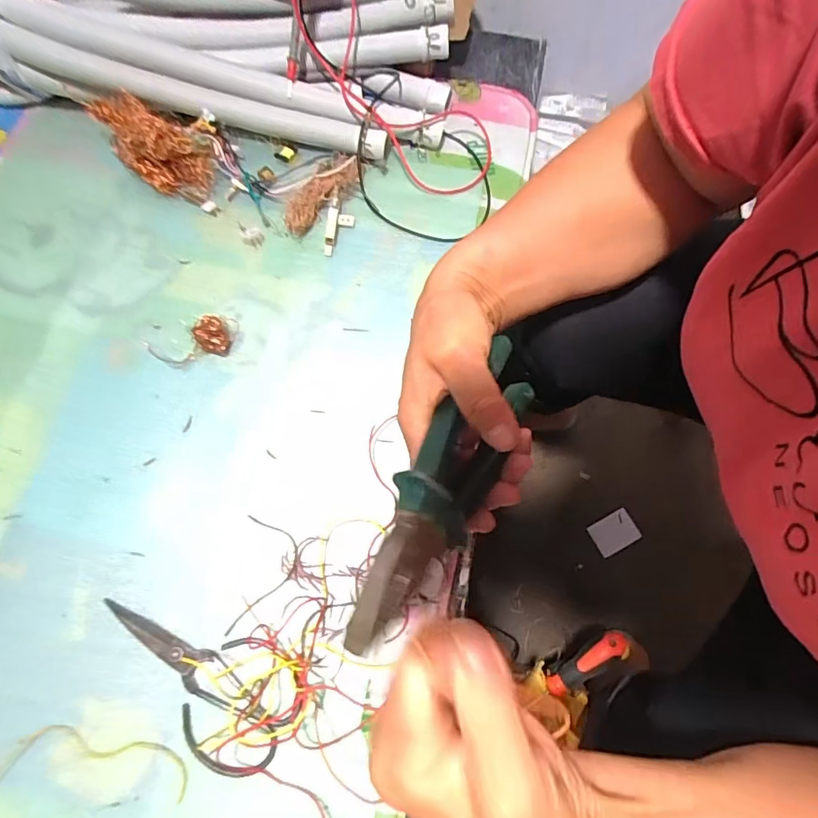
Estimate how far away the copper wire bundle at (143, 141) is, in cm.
56.4
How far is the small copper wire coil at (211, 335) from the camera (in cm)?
51.2
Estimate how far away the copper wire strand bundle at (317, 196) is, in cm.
56.4
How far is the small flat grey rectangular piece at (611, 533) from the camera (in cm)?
75.0
